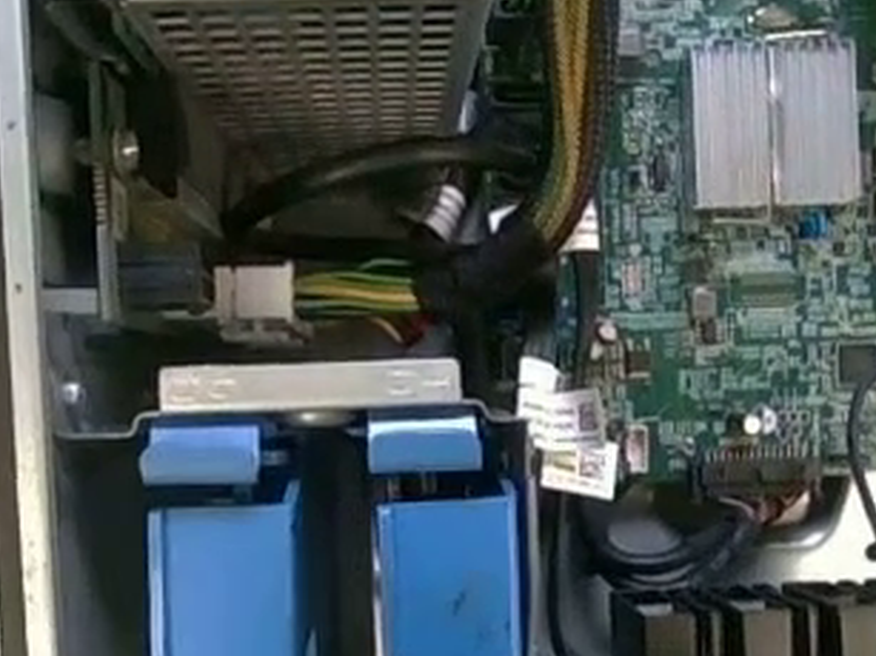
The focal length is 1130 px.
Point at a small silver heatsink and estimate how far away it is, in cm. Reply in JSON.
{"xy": [774, 104], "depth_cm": 29.4}
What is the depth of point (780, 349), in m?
0.307
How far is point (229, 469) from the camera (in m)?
0.163
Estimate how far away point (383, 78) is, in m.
0.201
